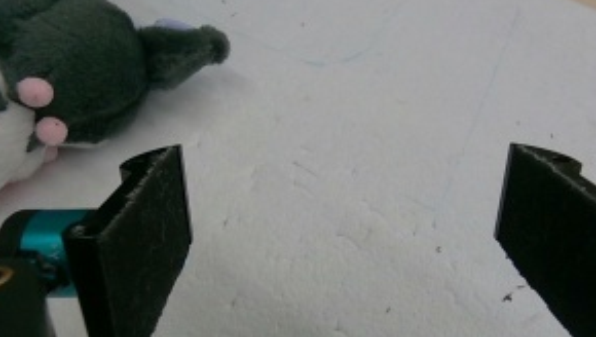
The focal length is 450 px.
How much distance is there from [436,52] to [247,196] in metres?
0.154

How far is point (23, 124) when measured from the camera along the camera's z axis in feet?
0.494

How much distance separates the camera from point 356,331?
152 millimetres

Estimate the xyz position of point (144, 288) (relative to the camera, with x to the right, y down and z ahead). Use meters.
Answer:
(-0.029, 0.023, 0.083)

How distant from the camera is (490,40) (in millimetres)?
282

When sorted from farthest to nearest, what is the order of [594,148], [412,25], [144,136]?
[412,25]
[594,148]
[144,136]

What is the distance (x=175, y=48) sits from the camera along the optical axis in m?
0.187

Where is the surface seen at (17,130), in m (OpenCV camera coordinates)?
(-0.092, -0.012, 0.149)

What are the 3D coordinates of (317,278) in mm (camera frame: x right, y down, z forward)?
(7, 41, 163)

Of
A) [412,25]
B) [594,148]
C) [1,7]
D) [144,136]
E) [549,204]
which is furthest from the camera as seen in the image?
[412,25]

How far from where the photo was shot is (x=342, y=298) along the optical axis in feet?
0.522

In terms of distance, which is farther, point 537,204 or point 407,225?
point 407,225

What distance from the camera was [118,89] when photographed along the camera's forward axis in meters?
0.169

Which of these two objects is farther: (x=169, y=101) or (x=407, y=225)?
(x=169, y=101)

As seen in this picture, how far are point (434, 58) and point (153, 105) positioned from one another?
6.25 inches

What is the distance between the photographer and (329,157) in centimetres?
20.2

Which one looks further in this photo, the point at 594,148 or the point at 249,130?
the point at 594,148

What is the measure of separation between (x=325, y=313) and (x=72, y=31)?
132mm

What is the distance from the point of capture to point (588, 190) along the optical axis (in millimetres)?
82

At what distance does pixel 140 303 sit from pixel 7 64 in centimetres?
11.3

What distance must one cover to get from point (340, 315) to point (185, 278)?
0.056 meters

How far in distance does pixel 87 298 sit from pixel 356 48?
21.6cm

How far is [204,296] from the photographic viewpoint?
0.153 meters
